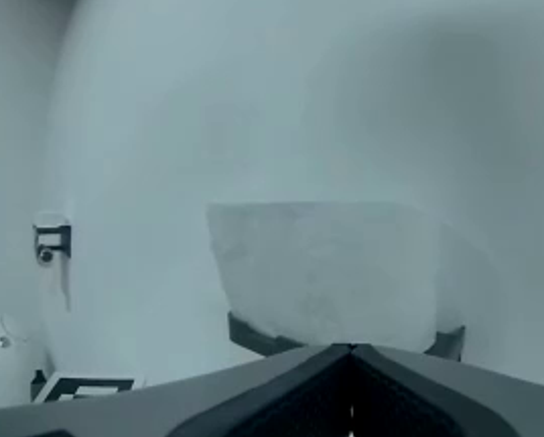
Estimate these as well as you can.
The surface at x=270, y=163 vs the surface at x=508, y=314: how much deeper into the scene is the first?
16.0cm
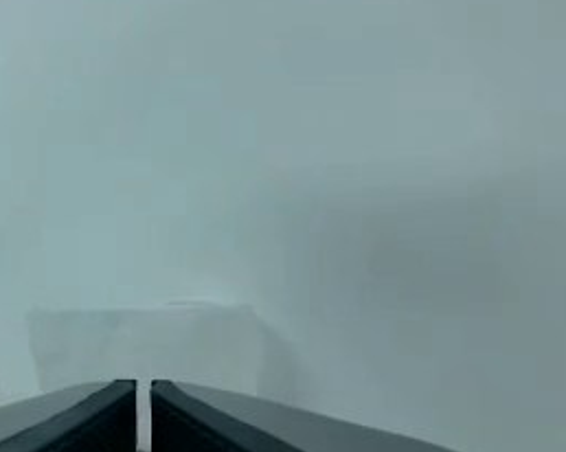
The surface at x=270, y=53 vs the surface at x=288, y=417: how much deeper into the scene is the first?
20.8cm
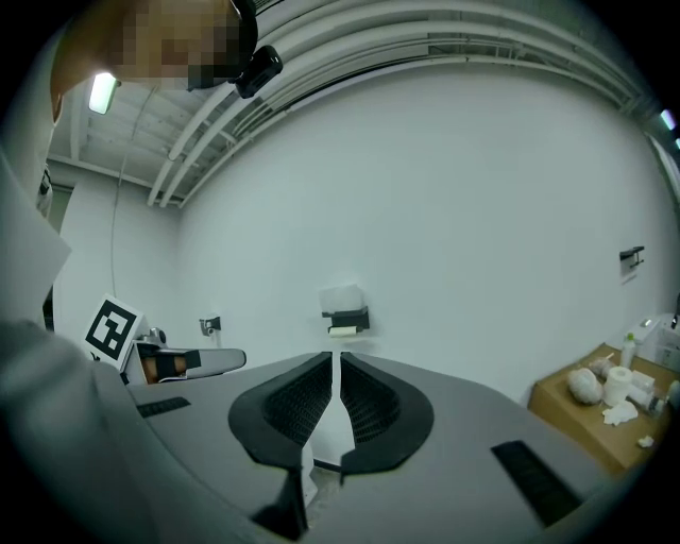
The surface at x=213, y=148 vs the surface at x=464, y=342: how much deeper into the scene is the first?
71.2cm
